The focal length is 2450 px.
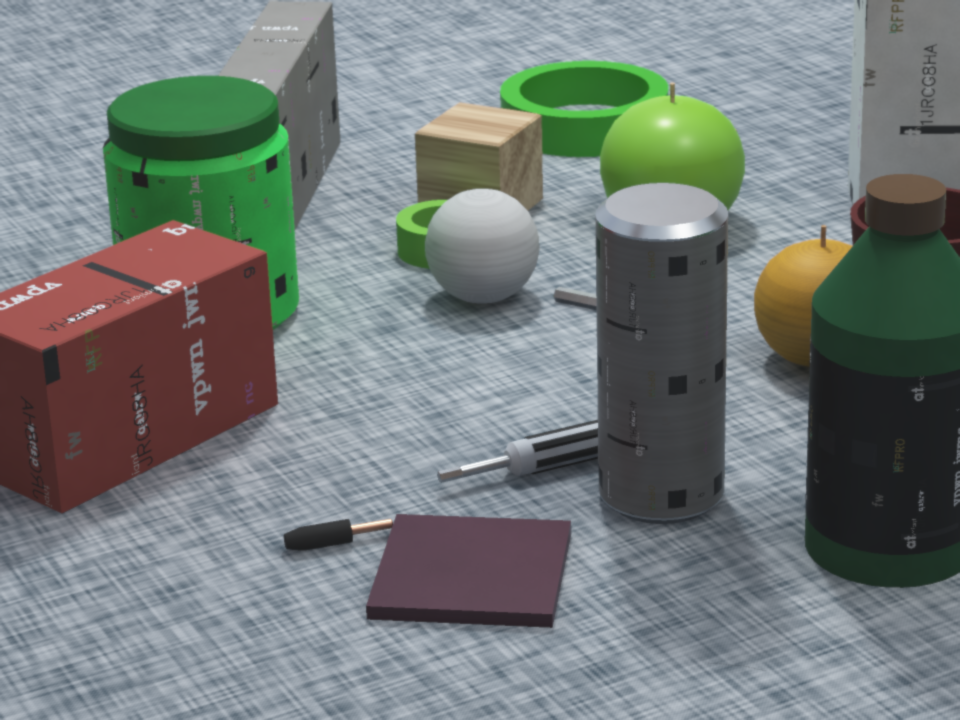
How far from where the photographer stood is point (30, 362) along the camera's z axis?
3.336ft

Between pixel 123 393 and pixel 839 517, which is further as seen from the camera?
pixel 123 393

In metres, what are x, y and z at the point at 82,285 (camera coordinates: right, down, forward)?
(-0.173, -0.032, 1.067)

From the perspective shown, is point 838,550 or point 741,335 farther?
point 741,335

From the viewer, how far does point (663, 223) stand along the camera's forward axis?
3.158ft

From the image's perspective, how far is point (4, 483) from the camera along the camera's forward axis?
1.063 metres

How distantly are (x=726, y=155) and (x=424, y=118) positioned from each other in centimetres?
26.2

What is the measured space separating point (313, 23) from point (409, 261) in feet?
0.563

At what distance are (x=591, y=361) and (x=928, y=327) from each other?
0.265 m

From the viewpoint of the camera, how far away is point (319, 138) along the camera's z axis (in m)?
1.370

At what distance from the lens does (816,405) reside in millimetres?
960

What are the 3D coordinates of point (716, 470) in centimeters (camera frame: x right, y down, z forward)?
(9.8, 4.6, 101.6)

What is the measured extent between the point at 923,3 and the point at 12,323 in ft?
1.624

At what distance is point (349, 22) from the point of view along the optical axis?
1.635 m

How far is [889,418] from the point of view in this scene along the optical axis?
936mm

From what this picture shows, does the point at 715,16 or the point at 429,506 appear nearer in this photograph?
the point at 429,506

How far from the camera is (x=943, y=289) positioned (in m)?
0.926

